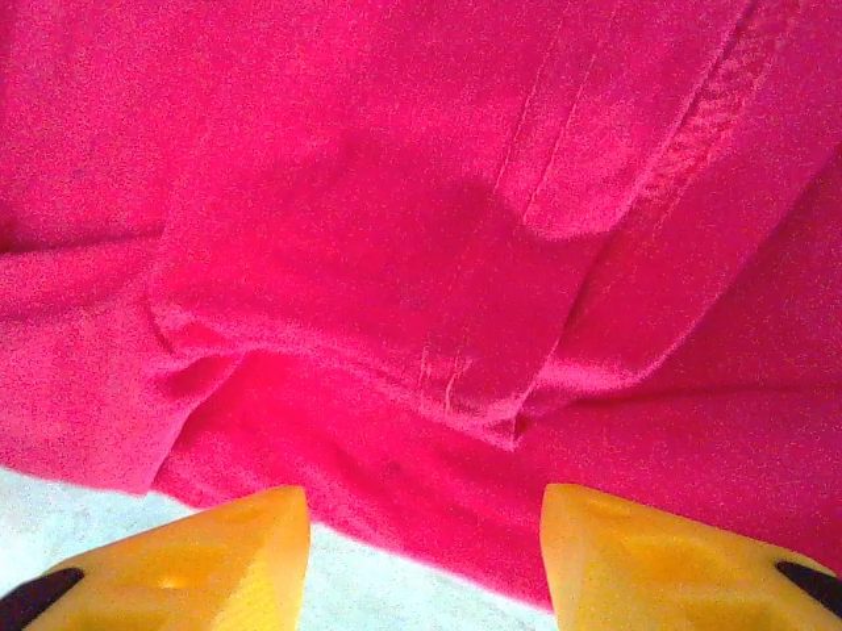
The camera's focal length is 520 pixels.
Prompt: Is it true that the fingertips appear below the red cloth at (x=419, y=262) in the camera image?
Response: Yes.

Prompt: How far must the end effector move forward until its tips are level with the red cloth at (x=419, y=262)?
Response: Approx. 1.5 inches.

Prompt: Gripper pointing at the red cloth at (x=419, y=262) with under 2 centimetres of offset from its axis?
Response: no

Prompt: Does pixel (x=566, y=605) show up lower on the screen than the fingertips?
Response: Yes.

